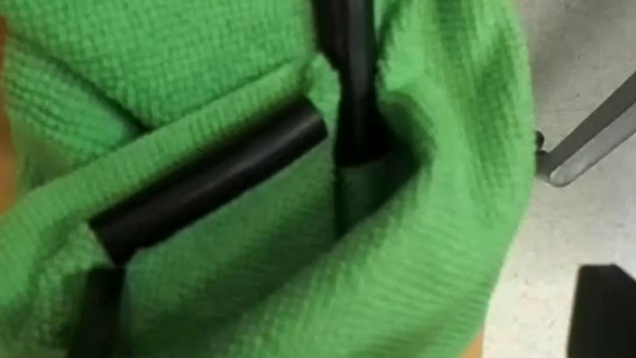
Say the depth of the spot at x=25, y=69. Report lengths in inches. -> 6.2 inches
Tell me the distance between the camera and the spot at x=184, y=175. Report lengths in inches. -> 6.2 inches
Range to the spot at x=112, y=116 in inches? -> 6.5 inches
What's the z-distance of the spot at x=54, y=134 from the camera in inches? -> 6.4 inches
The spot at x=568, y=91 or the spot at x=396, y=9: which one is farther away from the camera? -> The spot at x=568, y=91
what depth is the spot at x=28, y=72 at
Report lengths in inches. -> 6.3 inches
